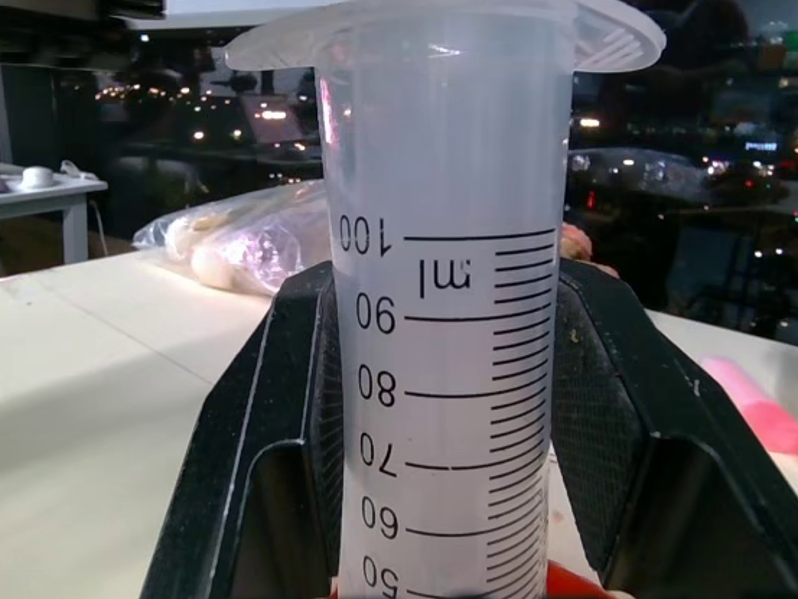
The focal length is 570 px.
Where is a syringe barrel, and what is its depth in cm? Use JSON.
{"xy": [445, 100], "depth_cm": 6.6}
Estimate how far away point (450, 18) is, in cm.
6.5
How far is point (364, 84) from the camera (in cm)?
7.0
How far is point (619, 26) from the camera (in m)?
0.075
